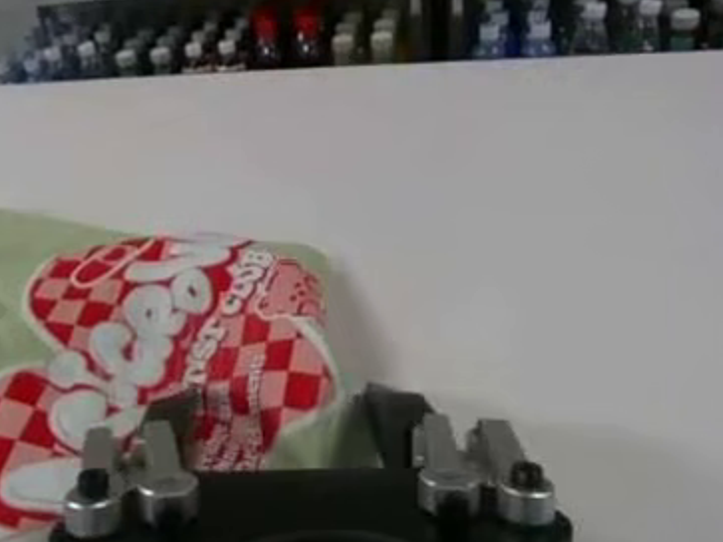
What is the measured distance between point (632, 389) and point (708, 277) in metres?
0.070

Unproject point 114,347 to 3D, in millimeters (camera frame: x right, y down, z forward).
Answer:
(-94, 29, 238)

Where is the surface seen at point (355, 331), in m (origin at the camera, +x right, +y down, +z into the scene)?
(-0.003, 0.024, 0.261)

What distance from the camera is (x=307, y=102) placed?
1.400 ft

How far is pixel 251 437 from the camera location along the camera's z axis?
8.15 inches

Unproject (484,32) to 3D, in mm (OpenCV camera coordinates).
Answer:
(209, -414, 1166)

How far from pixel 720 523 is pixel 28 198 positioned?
35.6 cm

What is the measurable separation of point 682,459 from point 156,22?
1422 millimetres

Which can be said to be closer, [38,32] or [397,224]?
[397,224]

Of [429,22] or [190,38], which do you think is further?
[190,38]

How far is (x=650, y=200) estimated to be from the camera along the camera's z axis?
31.6 centimetres

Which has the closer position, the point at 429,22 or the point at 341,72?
the point at 341,72

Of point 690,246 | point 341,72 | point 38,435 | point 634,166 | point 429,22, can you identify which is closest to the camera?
point 38,435

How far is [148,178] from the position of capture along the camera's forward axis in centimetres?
36.6

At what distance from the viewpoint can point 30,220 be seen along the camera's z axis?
32.6 centimetres

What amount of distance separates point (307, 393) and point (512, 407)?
2.73 inches

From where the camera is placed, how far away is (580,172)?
1.109 feet

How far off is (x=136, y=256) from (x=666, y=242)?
0.732 feet

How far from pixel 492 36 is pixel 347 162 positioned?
0.899 meters

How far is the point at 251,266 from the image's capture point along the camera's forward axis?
0.257m

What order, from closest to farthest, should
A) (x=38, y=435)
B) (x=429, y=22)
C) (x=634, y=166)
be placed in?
(x=38, y=435) < (x=634, y=166) < (x=429, y=22)

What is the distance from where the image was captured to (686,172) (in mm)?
332

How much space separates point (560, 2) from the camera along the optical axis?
1231 mm
